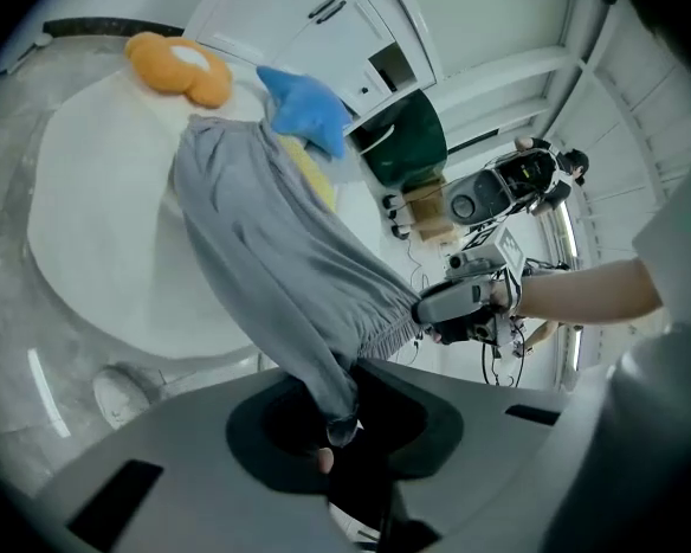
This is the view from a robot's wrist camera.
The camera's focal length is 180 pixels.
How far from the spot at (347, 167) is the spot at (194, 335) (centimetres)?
approx 64.4 cm
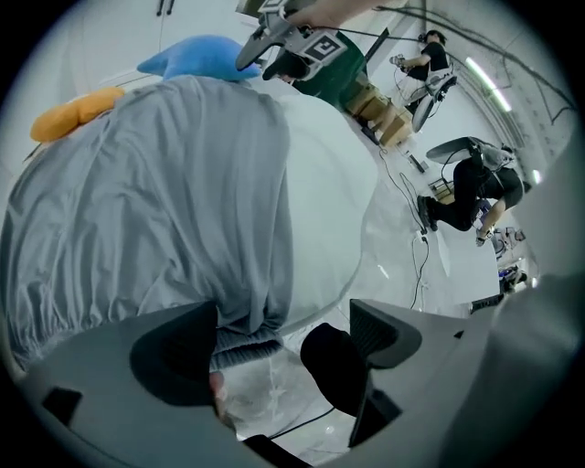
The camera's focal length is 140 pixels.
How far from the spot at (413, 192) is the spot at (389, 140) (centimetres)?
approx 92.2 cm
